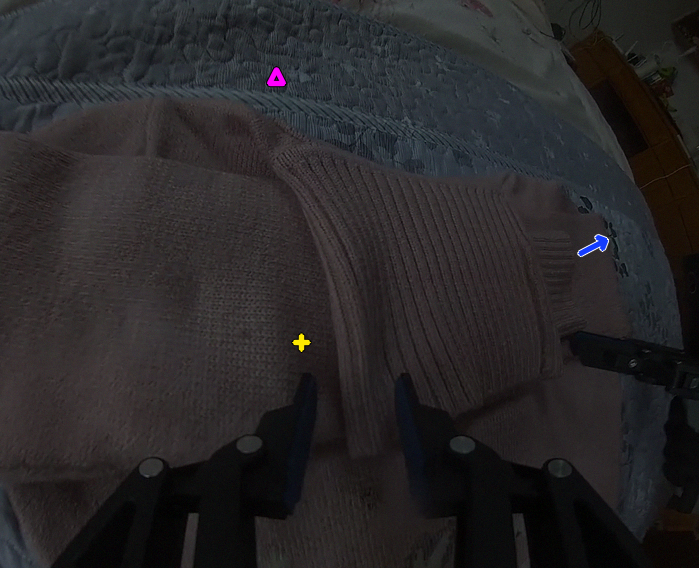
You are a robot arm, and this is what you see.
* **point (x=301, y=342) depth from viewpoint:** 133 millimeters
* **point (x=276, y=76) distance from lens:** 198 millimeters
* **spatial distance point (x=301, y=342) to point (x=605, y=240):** 345 millimeters
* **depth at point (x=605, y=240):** 281 millimeters
